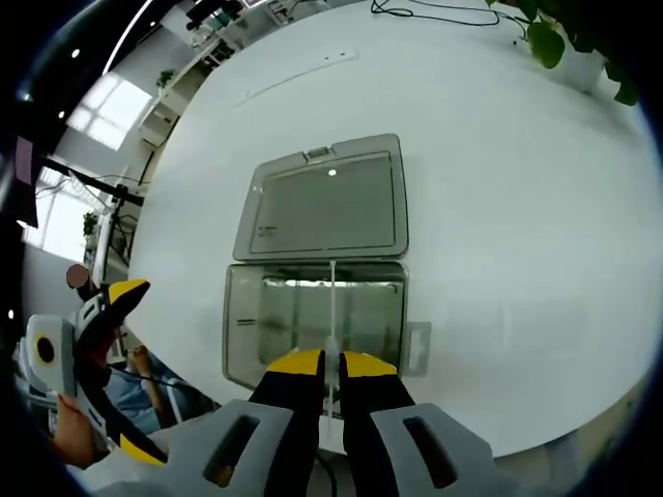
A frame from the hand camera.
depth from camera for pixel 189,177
The depth is 15.1 in.
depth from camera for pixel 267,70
The depth is 15.2 in.
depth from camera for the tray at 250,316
The depth is 8.4 in.
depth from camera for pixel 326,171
The depth is 8.0 in.
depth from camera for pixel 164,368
The depth is 25.3 in.
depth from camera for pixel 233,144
The depth is 13.1 in.
